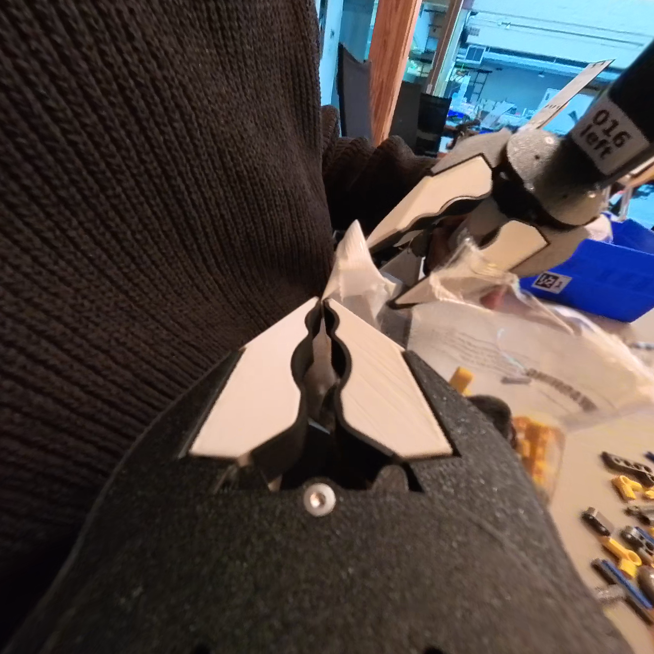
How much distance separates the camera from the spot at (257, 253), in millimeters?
171
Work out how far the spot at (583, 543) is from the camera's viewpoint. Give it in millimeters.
185
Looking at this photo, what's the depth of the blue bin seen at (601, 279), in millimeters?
390
